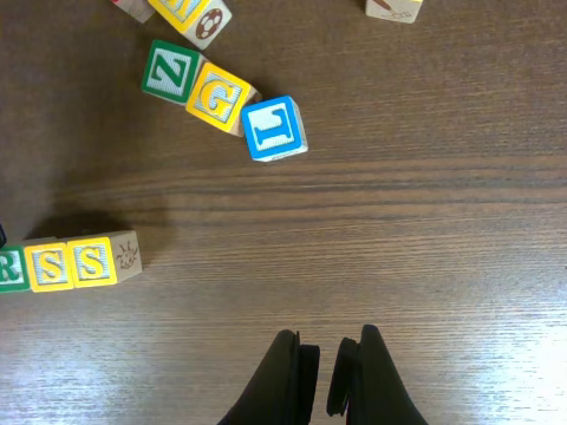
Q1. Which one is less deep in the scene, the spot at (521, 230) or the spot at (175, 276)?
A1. spot at (521, 230)

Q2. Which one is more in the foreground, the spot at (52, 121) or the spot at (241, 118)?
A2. spot at (241, 118)

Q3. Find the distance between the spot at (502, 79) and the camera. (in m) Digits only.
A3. 0.22

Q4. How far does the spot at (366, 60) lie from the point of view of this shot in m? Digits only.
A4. 0.23

